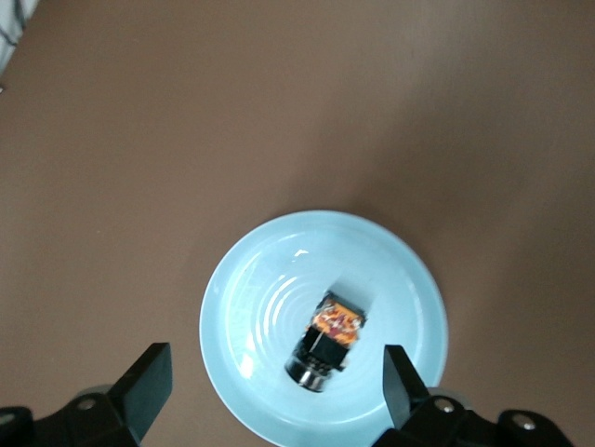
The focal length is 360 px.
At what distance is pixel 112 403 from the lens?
0.110 metres

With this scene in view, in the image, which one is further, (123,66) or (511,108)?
(123,66)

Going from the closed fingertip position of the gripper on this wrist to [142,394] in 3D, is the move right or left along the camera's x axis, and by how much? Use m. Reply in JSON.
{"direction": "left", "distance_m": 0.044}

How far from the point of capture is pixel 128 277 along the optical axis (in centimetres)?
30.7

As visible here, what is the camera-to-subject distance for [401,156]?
277 mm

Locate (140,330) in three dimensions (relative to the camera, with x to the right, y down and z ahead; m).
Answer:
(-0.136, 0.088, 0.307)

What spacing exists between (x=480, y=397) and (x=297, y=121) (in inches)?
10.08

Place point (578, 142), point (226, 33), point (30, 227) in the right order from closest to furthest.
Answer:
point (578, 142), point (226, 33), point (30, 227)

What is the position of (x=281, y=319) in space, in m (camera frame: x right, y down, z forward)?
(-0.015, 0.073, 0.287)

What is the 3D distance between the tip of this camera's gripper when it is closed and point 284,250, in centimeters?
12.8

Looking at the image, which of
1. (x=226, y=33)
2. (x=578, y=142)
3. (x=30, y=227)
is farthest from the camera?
(x=30, y=227)

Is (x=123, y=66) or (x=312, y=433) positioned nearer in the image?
(x=312, y=433)

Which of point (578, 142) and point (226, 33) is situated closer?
point (578, 142)

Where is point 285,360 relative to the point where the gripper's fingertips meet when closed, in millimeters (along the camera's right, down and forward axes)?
(-1, 44, 123)

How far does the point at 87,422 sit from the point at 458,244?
0.832ft

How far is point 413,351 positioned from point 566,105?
8.41 inches

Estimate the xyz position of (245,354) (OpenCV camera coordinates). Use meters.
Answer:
(-0.044, 0.102, 0.290)

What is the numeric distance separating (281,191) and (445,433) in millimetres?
220

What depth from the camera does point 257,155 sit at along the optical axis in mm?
291

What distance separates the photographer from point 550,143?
263 mm

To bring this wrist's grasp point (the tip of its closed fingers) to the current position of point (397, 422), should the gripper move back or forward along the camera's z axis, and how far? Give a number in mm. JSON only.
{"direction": "back", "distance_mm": 37}

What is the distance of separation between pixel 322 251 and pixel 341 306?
4.7cm

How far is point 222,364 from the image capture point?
0.951 ft

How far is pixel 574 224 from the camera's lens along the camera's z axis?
263 mm

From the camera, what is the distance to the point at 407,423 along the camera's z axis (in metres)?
0.095

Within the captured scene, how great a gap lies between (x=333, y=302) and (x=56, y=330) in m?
0.250

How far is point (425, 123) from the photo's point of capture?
10.80 inches
